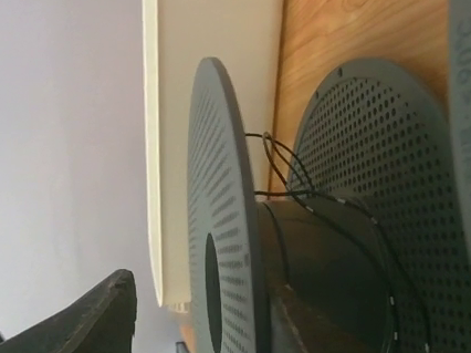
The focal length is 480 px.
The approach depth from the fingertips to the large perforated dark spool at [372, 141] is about 65 mm.
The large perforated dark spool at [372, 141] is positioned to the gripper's right.
